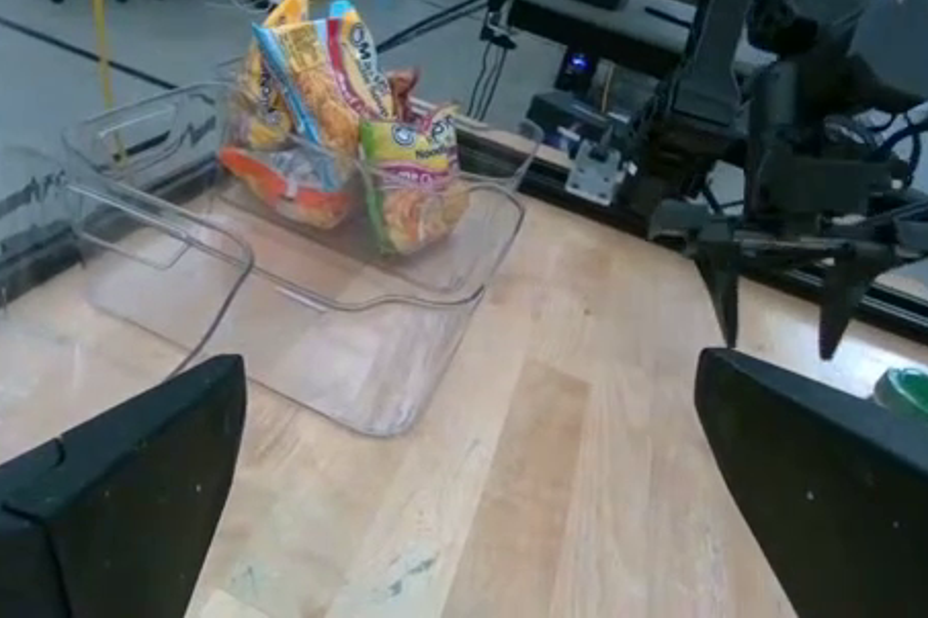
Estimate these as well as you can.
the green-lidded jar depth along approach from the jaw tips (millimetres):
210
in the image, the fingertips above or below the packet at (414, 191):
below
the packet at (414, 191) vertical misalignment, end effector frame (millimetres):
down 74
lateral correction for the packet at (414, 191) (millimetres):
left 4
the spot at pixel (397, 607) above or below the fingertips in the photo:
below
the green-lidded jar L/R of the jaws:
right
